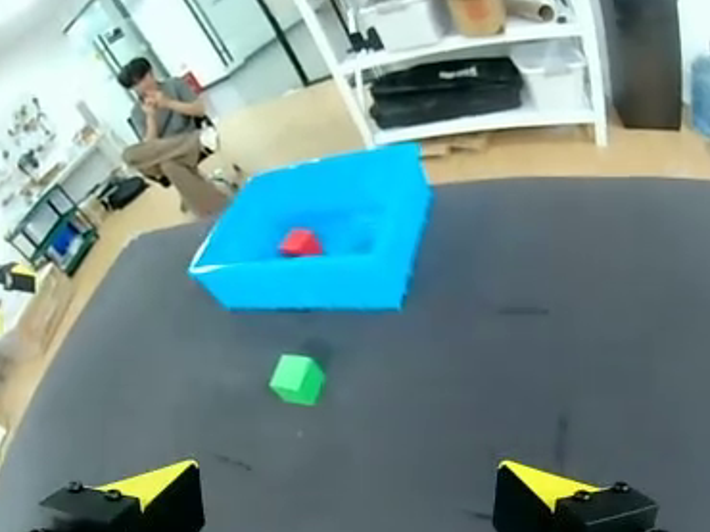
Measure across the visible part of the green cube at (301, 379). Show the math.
True size ~ 4.3 cm
Endpoints: (273, 371), (323, 386)
Size in the image = sqrt((323 - 273)**2 + (386 - 371)**2) = 52 px
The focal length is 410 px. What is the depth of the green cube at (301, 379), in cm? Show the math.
Distance from the camera = focal length * true size / size in the image = 410 * 4.3 / 52 = 33.9 cm
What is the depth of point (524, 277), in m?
0.328
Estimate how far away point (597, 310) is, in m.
0.282
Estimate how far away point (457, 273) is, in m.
0.358
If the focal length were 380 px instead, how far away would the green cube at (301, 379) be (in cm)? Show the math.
Distance from the camera = focal length * true size / size in the image = 380 * 4.3 / 52 = 31.4 cm
